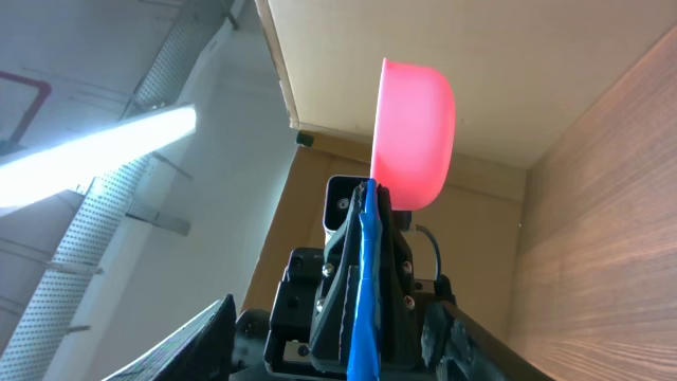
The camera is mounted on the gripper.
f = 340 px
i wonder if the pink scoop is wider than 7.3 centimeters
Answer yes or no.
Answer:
No
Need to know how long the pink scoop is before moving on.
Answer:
6.7 centimeters
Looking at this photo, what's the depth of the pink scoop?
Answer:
15.0 centimeters
